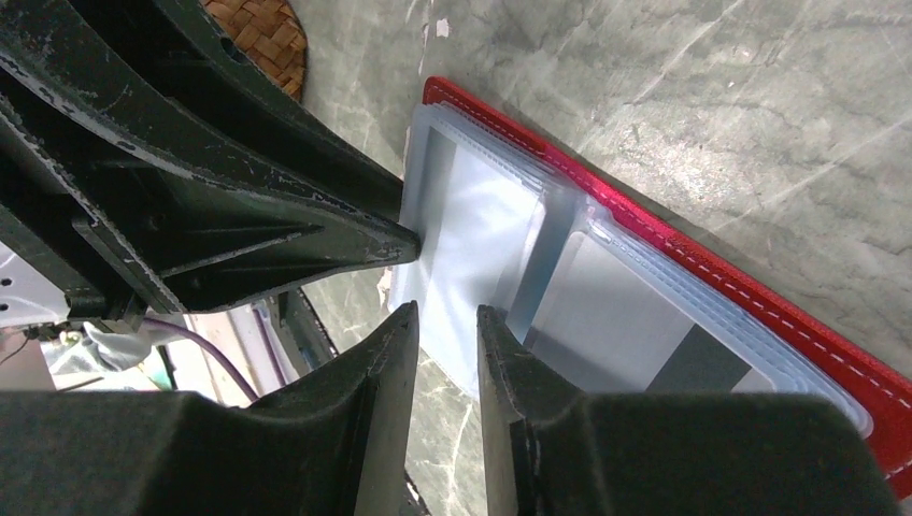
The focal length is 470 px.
Relative to the gripper, is the red card holder at (869, 381) on the left? Write 1 for yes and 0 for no. 0
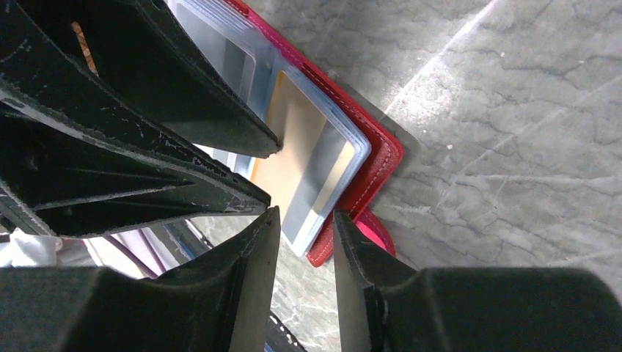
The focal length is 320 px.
Relative to the gripper, is the red card holder at (385, 157) on the left? Write 1 for yes and 0 for no. 0
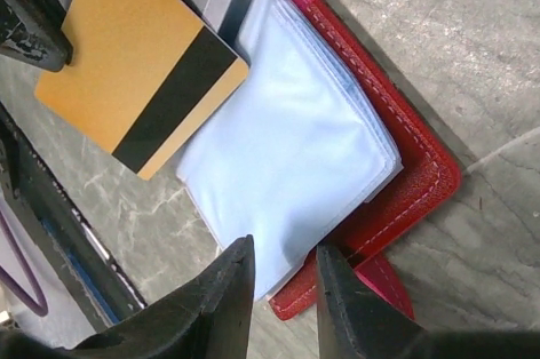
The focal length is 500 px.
Relative to the gripper, is the red card holder at (426, 183) on the left? Write 1 for yes and 0 for no. 0
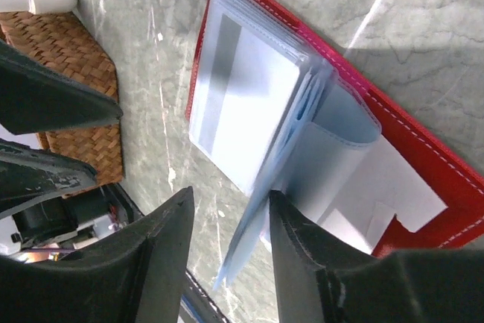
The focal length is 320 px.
Relative to the gripper, is the red card holder at (476, 212) on the left? Write 1 for yes and 0 for no. 0
